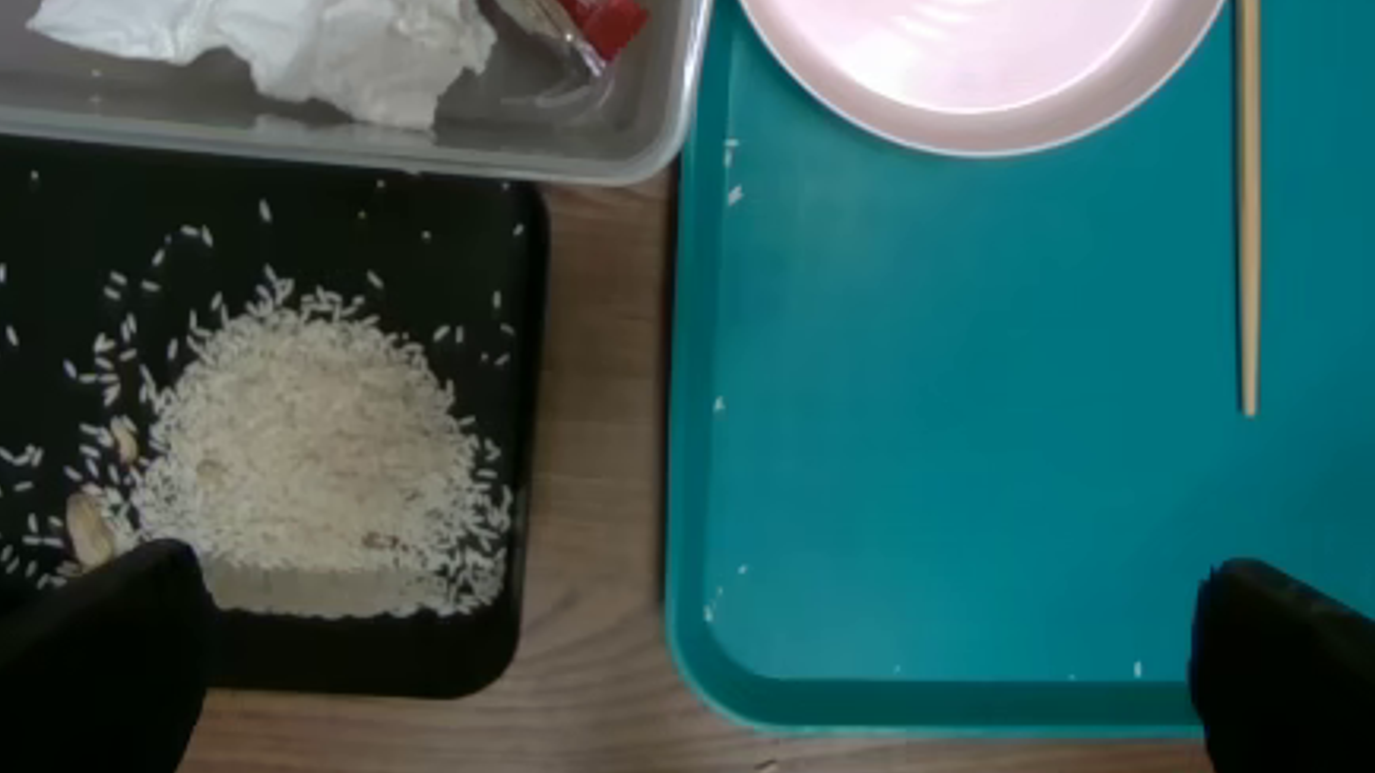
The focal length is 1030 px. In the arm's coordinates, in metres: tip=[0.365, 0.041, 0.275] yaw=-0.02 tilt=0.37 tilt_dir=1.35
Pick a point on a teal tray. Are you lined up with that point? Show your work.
Teal tray: pixel (974, 470)
Going straight down, the gripper lands at: (644, 256)
Offset right in the picture ~ 0.126 m
Offset up in the picture ~ -0.082 m
Picture right, in the arm's axes = (cos(yaw), sin(yaw)) = (cos(-0.02), sin(-0.02)) = (1.000, -0.020)
Picture up, in the arm's axes = (-sin(yaw), cos(yaw)) = (0.020, 1.000)
Move = offset right * picture right + offset up * picture up = 0.126 * (1.000, -0.020) + (-0.082) * (0.020, 1.000) = (0.124, -0.085) m
Target = tip + move = (0.365, 0.041) + (0.124, -0.085) = (0.489, -0.044) m
Length of the move = sqrt(0.124**2 + (-0.085)**2) = 0.150 m
Lined up (within 0.02 m)? 0.150 >= 0.02, so no
